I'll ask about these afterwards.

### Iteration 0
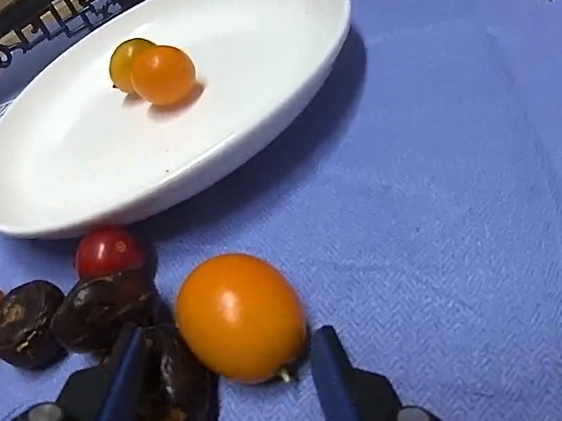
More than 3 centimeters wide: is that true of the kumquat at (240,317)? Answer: yes
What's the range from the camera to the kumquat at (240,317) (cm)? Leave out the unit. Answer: 11.3

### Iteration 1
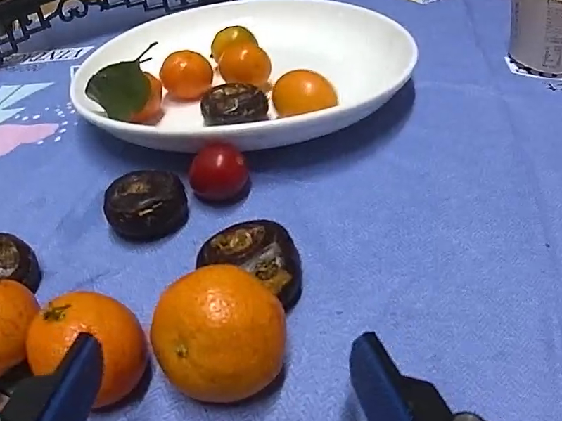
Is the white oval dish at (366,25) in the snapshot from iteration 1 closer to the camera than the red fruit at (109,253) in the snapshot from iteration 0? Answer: no
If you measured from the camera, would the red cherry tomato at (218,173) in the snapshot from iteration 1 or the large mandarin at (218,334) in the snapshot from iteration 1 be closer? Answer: large mandarin
